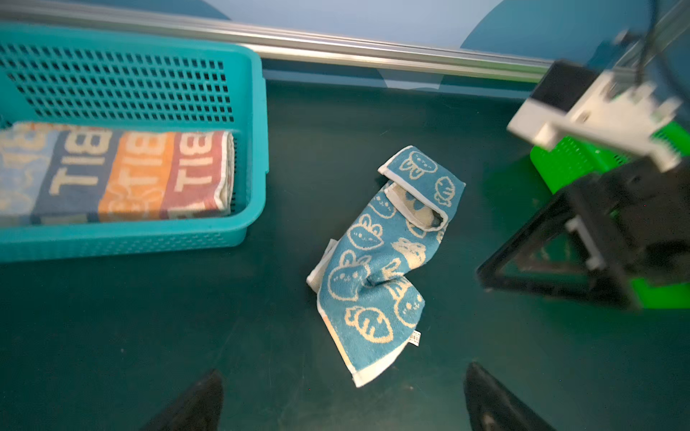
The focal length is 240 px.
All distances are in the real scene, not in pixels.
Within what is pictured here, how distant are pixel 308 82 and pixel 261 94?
0.683 ft

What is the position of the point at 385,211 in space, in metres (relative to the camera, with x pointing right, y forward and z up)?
(0.061, 0.342, 0.014)

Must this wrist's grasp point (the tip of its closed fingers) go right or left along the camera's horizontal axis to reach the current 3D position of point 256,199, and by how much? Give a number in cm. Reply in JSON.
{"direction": "left", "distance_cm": 7.8}

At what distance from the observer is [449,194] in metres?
0.353

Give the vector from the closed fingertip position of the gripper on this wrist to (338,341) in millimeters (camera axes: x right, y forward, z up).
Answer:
(-3, 172, -71)

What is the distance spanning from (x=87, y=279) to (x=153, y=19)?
0.365m

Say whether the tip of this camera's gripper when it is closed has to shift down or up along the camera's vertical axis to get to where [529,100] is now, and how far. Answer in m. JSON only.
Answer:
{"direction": "up", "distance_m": 0.132}

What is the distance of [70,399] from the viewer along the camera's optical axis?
21.9cm

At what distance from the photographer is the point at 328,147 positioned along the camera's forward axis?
15.43 inches

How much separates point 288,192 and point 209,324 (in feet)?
0.587

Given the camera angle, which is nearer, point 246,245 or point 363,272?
point 363,272

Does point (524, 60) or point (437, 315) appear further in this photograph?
point (524, 60)

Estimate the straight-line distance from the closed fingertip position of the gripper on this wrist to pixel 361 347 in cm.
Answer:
18.8

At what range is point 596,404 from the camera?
291 mm

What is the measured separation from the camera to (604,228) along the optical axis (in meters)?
0.114

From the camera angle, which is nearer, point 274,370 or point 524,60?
point 274,370

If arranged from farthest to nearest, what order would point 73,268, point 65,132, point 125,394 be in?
point 65,132
point 73,268
point 125,394

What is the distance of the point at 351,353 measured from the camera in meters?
0.263

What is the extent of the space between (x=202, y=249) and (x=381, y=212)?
235 millimetres

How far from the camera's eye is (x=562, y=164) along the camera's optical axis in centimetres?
40.3

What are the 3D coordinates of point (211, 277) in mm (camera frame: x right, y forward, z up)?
(-152, 281, -60)

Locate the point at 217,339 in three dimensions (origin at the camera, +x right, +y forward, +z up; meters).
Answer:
(-0.132, 0.256, -0.117)

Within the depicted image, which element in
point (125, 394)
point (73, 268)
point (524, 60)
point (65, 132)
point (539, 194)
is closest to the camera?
point (125, 394)

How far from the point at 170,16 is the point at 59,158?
0.257m

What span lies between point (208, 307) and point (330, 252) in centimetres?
14.8

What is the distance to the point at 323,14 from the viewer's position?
1.389 ft

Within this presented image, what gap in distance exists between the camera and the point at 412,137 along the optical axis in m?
0.435
